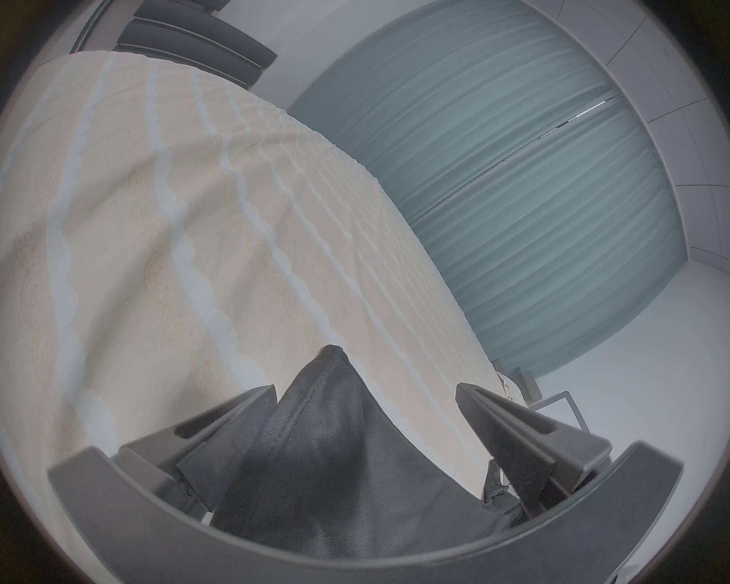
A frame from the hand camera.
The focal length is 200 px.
So how far is the surface at (511, 200) from the surface at (534, 293)? In centimeters, please.
Approximately 68.3 cm.
What distance is the surface at (492, 266) from the camera at? In centimeters, please.
Approximately 123.6 cm.
Compute the depth of the surface at (452, 346) in camera coordinates. In centimeters, please.
Approximately 46.4 cm.
How far off is the surface at (421, 427) from whoever took this picture? In centimeters, please.
Approximately 18.7 cm.
How far from the camera would you say the surface at (511, 200) is? In centimeters, please.
Approximately 106.4 cm.
Find the distance between the surface at (421, 293) and the camera. In centimeters, please.
Approximately 46.7 cm.
I'm checking: the surface at (428, 211) further than 60 cm from the camera? True or false?
True.
